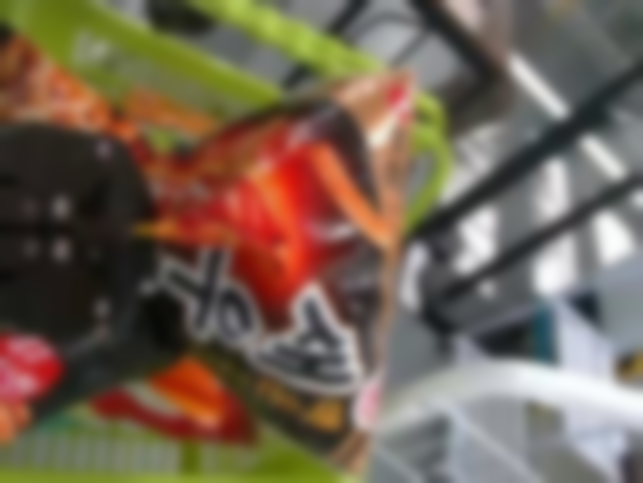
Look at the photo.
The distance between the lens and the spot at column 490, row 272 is 2.11m.
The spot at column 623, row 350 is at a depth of 1.90m.
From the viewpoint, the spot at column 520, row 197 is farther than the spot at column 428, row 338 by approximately 1.21m.
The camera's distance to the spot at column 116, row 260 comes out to 0.15m.
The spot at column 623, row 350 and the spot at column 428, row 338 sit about 0.68m from each other.
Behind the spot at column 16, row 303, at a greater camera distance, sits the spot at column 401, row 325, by 1.91m.
